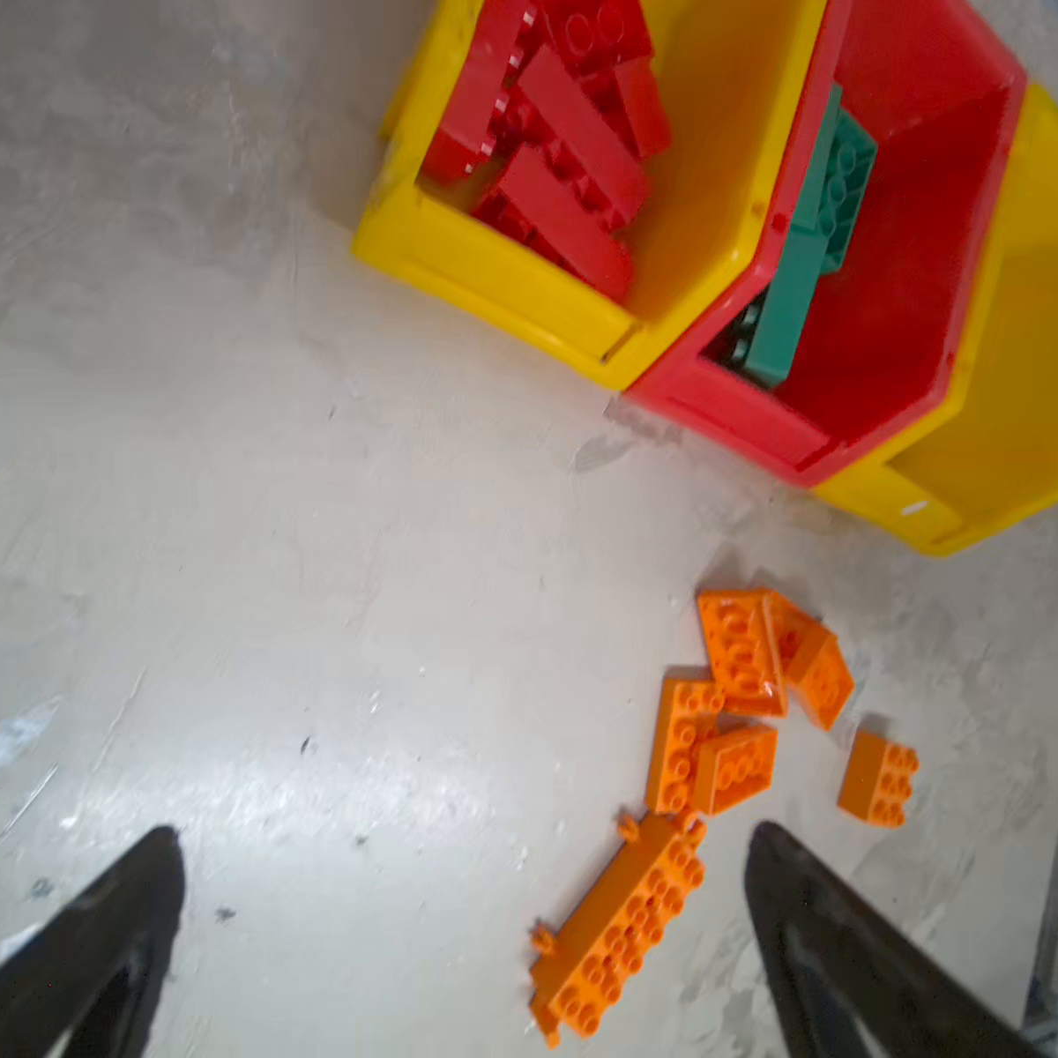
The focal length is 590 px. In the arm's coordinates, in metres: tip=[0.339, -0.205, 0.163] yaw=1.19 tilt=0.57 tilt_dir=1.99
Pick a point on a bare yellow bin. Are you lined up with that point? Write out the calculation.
Bare yellow bin: pixel (981, 465)
Where the gripper would land: (299, 627)
Error right in the picture ≈ 0.362 m
Error up in the picture ≈ 0.058 m
Picture right, in the arm's axes = (cos(yaw), sin(yaw)) = (cos(1.19), sin(1.19)) = (0.372, 0.928)
Picture up, in the arm's axes = (-sin(yaw), cos(yaw)) = (-0.928, 0.372)
Move = error right · picture right + error up · picture up = 0.362 · (0.372, 0.928) + 0.058 · (-0.928, 0.372) = (0.081, 0.358) m
Target = tip + move = (0.339, -0.205) + (0.081, 0.358) = (0.420, 0.153) m
Length of the move = √(0.081² + 0.358²) = 0.367 m
Lined up (within 0.02 m)? 0.367 ≥ 0.02, so no
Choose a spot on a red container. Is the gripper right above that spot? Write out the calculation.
Red container: pixel (928, 75)
Where the gripper would land: (299, 627)
Error right in the picture ≈ 0.263 m
Error up in the picture ≈ 0.216 m
Picture right, in the arm's axes = (cos(yaw), sin(yaw)) = (cos(1.19), sin(1.19)) = (0.372, 0.928)
Picture up, in the arm's axes = (-sin(yaw), cos(yaw)) = (-0.928, 0.372)
Move = error right · picture right + error up · picture up = 0.263 · (0.372, 0.928) + 0.216 · (-0.928, 0.372) = (-0.103, 0.324) m
Target = tip + move = (0.339, -0.205) + (-0.103, 0.324) = (0.236, 0.119) m
Length of the move = √((-0.103)² + 0.324²) = 0.340 m
Lined up (within 0.02 m)? 0.340 ≥ 0.02, so no
